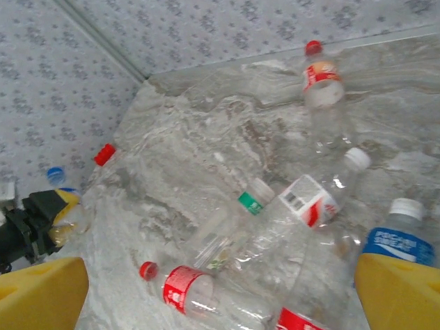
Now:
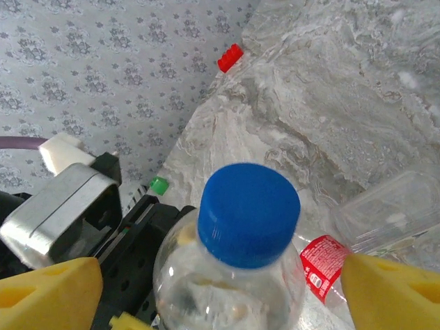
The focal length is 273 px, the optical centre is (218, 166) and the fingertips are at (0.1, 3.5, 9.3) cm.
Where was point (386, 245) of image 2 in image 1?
[214, 257]
